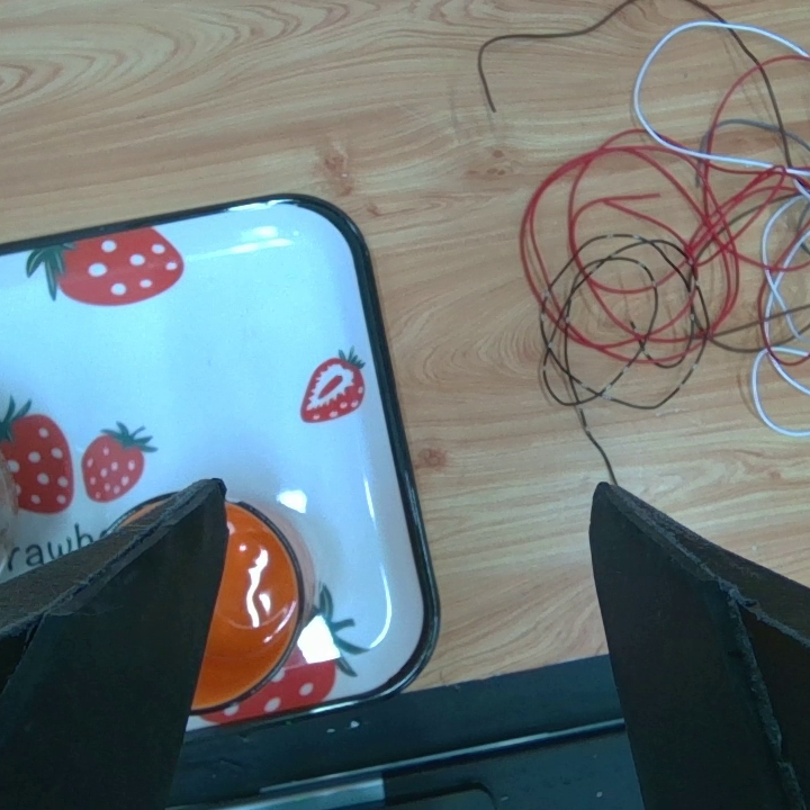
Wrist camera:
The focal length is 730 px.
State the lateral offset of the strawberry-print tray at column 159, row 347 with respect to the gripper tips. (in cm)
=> 13.6 cm to the left
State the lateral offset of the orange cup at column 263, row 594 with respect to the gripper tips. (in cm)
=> 6.6 cm to the left
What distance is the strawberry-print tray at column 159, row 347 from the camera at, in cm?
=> 38.9 cm
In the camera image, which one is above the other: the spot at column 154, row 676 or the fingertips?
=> the fingertips
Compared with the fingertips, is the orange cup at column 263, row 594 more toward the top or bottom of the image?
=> bottom
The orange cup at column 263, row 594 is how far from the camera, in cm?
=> 32.8 cm
